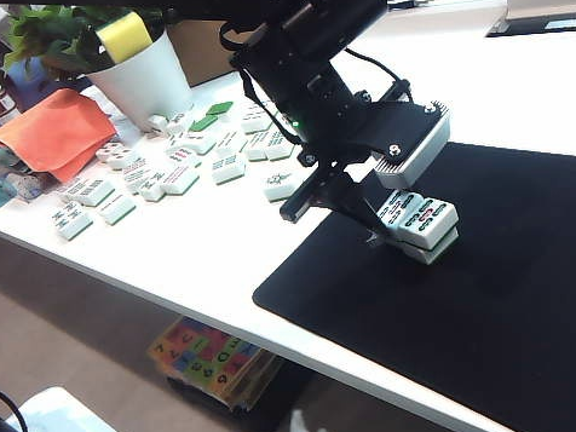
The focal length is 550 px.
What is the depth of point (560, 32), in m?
0.752
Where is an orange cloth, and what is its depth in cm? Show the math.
Pixel: (59, 133)
Edges: (25, 163), (86, 97)
Size in pixels = √((86 − 25)² + (163 − 97)²) = 90 px
Actual size ≈ 15.4 cm
Depth = focal length × actual size / size in pixels = 550 × 15.4 / 90 = 94.1 cm
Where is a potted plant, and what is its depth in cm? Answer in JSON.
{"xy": [145, 85], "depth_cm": 91.7}
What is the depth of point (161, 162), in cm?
86.7
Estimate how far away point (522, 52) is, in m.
0.749
